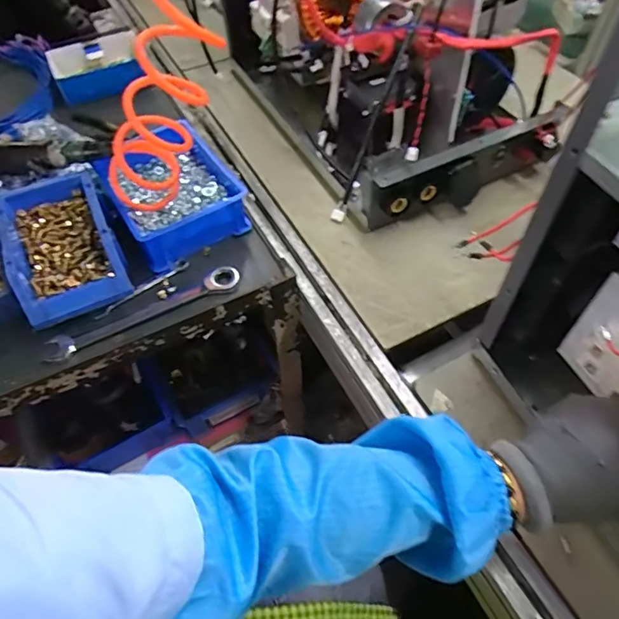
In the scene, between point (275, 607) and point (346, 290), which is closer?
point (275, 607)

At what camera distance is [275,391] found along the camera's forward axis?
0.898 metres

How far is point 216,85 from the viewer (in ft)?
2.896

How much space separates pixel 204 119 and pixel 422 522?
719 mm

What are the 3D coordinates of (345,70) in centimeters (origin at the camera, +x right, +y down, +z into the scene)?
(4.8, -32.0, 65.3)

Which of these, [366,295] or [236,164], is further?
[236,164]

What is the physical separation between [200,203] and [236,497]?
0.440 meters

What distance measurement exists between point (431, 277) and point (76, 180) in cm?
46.8

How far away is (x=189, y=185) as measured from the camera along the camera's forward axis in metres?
0.663

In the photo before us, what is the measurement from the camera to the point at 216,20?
3.783 ft

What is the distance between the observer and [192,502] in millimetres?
280

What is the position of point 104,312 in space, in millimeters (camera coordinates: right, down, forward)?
(-241, 4, 573)

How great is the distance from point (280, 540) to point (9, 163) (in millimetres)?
650

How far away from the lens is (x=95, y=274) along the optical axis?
1.875ft

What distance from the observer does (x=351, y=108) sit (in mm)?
692

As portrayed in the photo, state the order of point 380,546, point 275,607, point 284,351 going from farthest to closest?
point 284,351 > point 275,607 > point 380,546

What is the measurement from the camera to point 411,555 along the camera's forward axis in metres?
0.366

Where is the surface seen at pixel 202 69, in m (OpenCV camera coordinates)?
(-0.218, -0.489, 0.991)

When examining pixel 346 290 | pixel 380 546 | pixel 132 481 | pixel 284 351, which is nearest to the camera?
pixel 132 481

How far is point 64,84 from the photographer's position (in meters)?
0.824

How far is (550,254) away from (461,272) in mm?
241

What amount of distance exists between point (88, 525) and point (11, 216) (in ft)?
1.643
